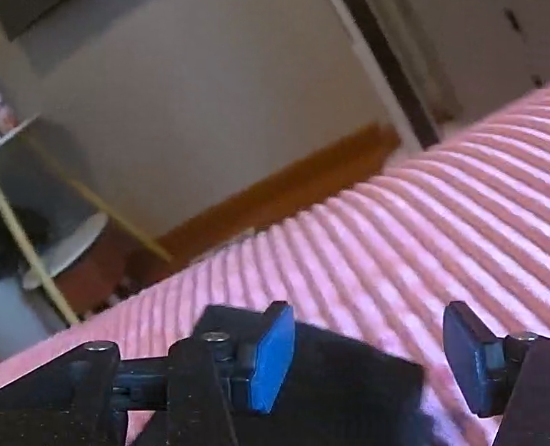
> Estimate the distance between the camera and the spot at <284, 146>.
171.3cm.
> Estimate the distance between the camera and the spot at <389, 197>.
31.2cm.
> Estimate the distance between the camera and the spot at <274, 131>.
169.6cm.
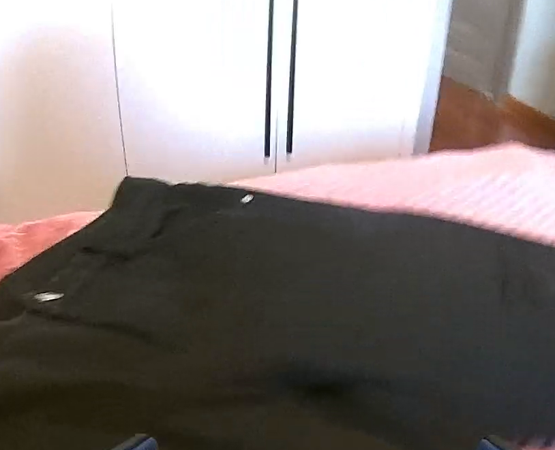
> Estimate the distance between the camera and the spot at <63, 169>.
126.2cm.
> Estimate the distance between the camera and the spot at <378, 131>.
153.9cm.
> Estimate the distance between the camera and the spot at <191, 215>.
44.9cm.
